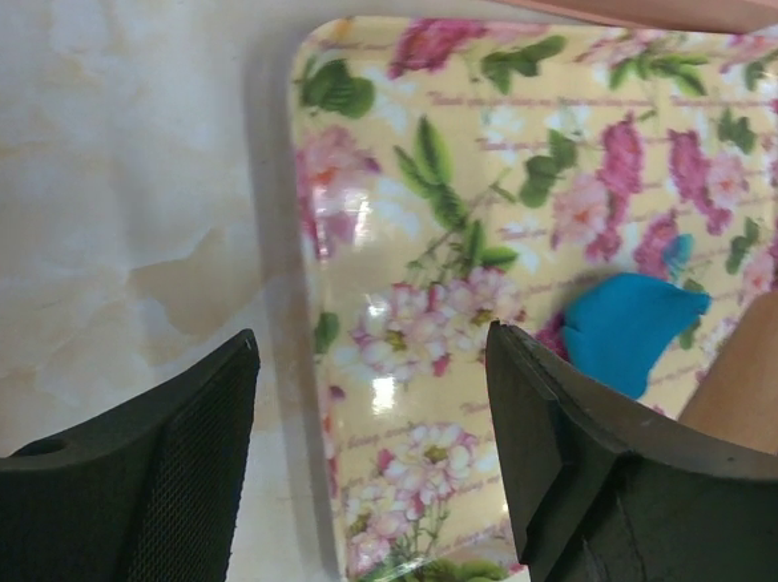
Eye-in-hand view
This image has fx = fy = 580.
Input: left or right: which way does the wooden rolling pin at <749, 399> go to reach the floral tray at <533, 158>? Format: JSON
Output: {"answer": "left"}
Input: Relative to where the wooden rolling pin is in the frame, is the floral tray at <533, 158> up or down? Format: JSON
Output: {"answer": "up"}
